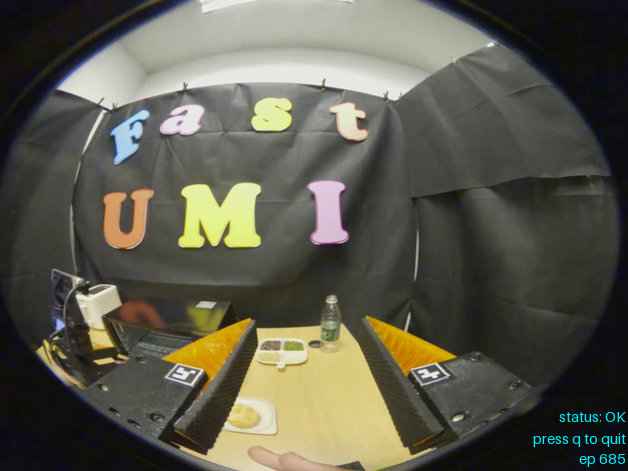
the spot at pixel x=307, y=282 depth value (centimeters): 85.8
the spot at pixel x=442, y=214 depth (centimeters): 77.8
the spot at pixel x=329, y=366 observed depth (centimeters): 50.1
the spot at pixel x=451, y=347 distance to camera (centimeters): 60.5
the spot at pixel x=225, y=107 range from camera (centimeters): 83.8
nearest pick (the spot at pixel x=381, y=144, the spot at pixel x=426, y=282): spot at pixel x=426, y=282
